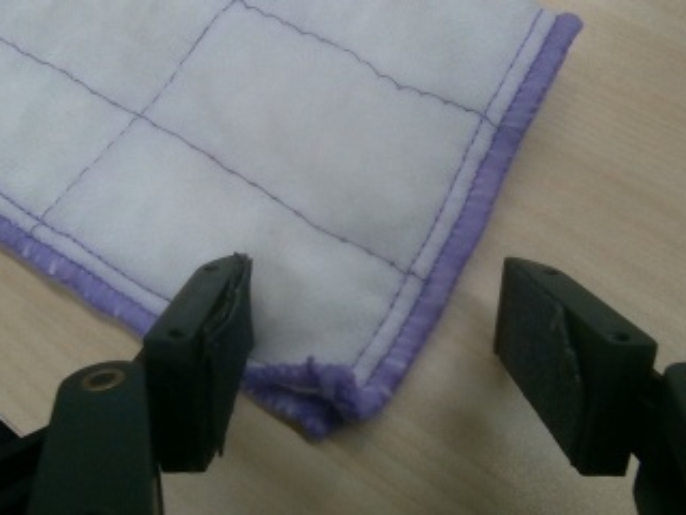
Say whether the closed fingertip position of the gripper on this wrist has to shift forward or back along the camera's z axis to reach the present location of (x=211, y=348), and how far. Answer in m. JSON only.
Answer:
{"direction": "back", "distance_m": 0.046}

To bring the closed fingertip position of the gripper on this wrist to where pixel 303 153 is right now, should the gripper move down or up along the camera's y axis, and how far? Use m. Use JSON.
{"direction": "up", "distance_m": 0.037}

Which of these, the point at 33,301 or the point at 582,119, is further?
the point at 582,119

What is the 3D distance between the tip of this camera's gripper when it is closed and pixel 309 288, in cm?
1.4

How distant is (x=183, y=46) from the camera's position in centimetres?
13.8

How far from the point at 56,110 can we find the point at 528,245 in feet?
0.443

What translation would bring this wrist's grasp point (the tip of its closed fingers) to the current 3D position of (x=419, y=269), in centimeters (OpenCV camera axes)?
(1.3, -0.6, 0.3)

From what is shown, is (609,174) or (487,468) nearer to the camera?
(487,468)

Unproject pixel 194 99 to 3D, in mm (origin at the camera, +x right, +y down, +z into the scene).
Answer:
(-43, -45, 133)

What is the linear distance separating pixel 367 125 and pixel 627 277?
77 millimetres

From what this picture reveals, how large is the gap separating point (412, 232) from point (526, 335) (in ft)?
0.141

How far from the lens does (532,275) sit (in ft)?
0.273

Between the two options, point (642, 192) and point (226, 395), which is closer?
point (226, 395)

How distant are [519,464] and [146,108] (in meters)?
0.132

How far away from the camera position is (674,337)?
11.1 cm

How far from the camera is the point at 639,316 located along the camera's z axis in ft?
0.368

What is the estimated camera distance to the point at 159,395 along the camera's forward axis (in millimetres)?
63

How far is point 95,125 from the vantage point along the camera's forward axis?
0.129 metres

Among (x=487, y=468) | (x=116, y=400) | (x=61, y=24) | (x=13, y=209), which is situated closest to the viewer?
(x=116, y=400)

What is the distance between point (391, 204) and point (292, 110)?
4.0 centimetres

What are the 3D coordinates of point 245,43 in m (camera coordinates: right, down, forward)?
(-0.029, -0.064, 0.139)

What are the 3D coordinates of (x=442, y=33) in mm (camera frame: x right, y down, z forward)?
(30, -67, 139)

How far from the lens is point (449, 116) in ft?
0.426

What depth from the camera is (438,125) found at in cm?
12.9

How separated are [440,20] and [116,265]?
116 mm

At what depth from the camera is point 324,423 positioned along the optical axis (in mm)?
102

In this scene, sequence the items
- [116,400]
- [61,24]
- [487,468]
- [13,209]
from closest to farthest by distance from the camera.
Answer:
[116,400], [487,468], [13,209], [61,24]
